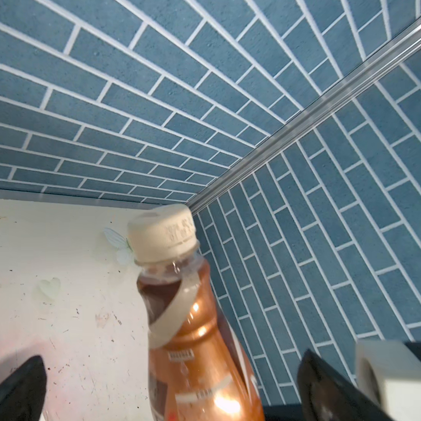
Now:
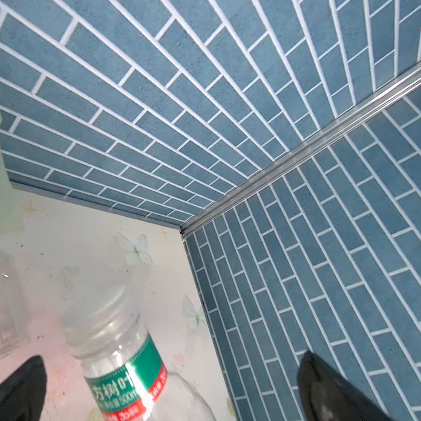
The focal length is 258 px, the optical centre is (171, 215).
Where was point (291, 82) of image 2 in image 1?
[303, 19]
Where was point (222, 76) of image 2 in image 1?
[206, 23]
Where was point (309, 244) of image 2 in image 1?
[330, 222]
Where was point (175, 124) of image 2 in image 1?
[153, 95]
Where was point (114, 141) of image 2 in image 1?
[80, 126]
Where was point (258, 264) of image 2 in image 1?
[270, 246]
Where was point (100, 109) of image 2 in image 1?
[49, 88]
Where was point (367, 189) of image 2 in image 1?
[405, 151]
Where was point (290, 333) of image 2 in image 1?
[309, 323]
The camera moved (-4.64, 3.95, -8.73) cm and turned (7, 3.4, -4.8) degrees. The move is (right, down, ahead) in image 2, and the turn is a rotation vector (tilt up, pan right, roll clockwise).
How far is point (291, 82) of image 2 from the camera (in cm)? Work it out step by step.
Match in image 1: (303, 19)
Lens distortion: small, but non-square pixels can throw off triangulation
Depth ≈ 48.8 cm
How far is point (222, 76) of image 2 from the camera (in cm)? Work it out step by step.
Match in image 1: (206, 23)
Lens distortion: small, but non-square pixels can throw off triangulation
Depth ≈ 43.5 cm
